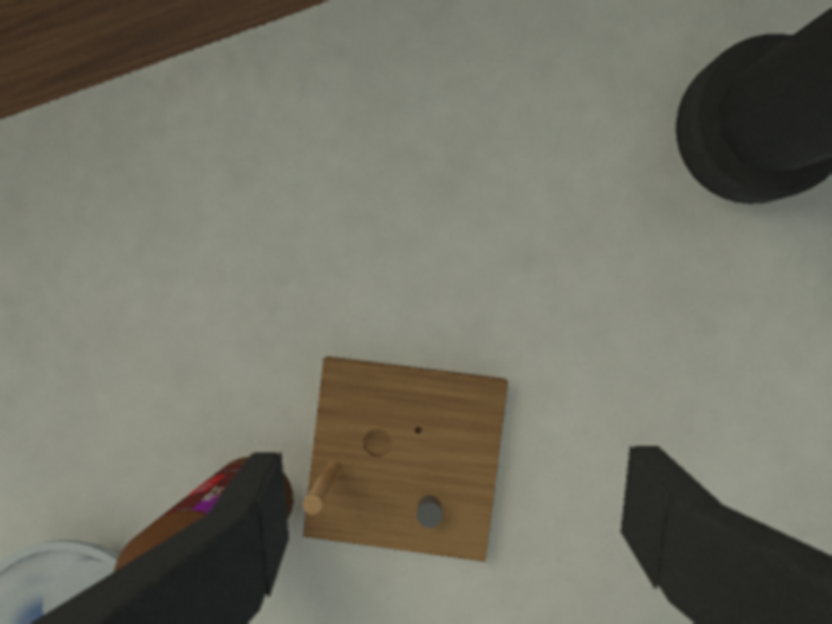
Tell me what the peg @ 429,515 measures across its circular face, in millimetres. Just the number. 14
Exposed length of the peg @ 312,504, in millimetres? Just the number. 53
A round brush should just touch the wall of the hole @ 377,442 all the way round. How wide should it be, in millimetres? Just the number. 17
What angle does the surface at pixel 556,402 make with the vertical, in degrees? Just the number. 90
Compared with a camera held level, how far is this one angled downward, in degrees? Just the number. 87
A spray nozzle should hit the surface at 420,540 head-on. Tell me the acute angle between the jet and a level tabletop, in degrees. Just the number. 90
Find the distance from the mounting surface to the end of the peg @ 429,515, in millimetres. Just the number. 11
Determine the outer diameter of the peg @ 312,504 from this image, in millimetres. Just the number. 9
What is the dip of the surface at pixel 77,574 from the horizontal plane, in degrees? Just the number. 1
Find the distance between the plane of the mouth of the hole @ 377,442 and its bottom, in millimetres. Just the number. 4
